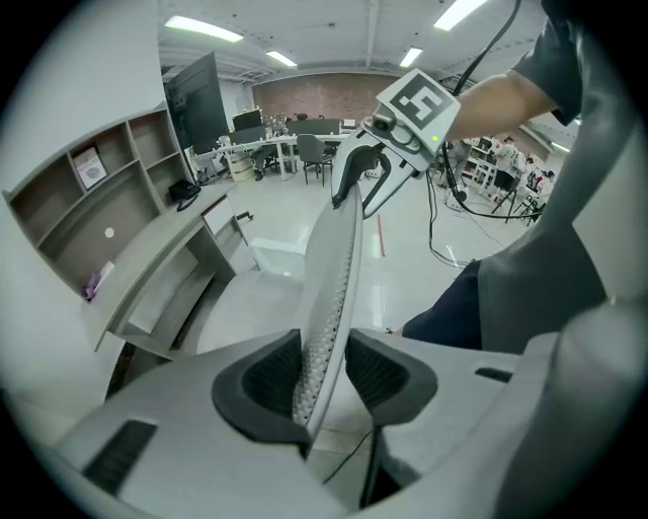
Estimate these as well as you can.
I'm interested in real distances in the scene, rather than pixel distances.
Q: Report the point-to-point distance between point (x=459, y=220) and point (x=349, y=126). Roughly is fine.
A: 343 centimeters.
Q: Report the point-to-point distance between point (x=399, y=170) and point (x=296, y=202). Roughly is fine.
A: 212 centimeters.
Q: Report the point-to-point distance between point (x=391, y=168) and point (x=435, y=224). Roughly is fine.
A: 205 centimeters.
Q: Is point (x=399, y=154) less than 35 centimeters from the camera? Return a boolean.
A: True
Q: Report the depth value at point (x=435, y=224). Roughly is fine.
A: 167 centimeters.
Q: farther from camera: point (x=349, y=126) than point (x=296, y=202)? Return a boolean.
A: True
